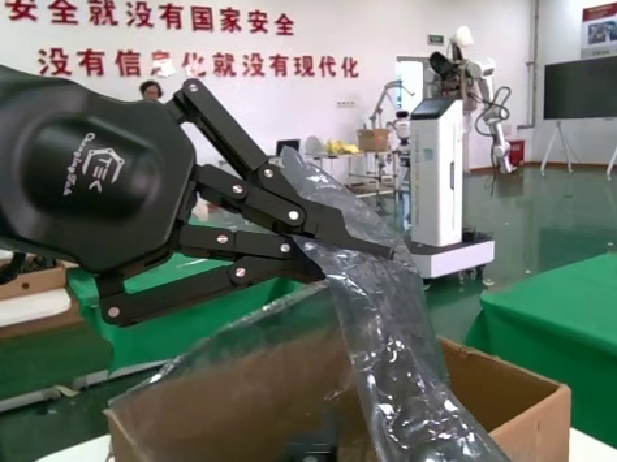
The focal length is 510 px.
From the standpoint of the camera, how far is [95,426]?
197.7 cm

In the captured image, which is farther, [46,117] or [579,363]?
[579,363]

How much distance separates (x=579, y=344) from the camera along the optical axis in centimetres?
89.5

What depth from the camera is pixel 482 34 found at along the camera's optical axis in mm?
7147

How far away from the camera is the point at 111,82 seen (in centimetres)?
546.0

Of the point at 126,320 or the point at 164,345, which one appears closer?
the point at 126,320

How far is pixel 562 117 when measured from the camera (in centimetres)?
691.5

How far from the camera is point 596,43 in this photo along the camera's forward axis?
666.8cm

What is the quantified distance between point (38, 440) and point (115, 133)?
82.24 inches

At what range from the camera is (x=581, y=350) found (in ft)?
2.93

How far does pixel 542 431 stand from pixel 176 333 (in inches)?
43.30

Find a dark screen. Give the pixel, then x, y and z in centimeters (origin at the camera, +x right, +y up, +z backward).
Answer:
[592,86], at (375.7, 191.1, -651.1)

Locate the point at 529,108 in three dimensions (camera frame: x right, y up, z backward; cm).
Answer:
(343.6, 190.5, -775.4)

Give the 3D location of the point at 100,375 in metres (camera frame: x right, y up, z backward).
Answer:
(-0.939, -0.656, -2.350)

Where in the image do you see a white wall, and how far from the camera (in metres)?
(152, 31), 5.523 metres

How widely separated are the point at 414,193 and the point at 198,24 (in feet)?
12.18

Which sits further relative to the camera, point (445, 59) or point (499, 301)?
point (445, 59)

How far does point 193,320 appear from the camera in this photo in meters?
1.36

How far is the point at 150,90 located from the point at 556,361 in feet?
17.73
